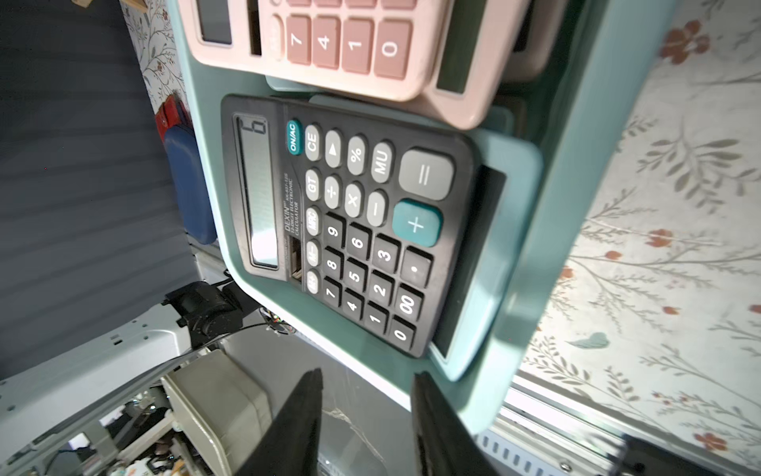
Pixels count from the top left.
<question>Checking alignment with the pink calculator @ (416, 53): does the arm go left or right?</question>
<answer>right</answer>
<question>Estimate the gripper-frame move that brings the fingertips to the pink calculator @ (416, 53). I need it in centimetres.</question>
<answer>right: 1.7, up: 9.9, forward: 5.6</answer>
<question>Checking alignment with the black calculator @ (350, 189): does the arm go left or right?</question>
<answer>left</answer>
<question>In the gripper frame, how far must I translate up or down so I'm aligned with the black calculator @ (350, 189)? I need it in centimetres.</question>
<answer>up: 4.5</answer>
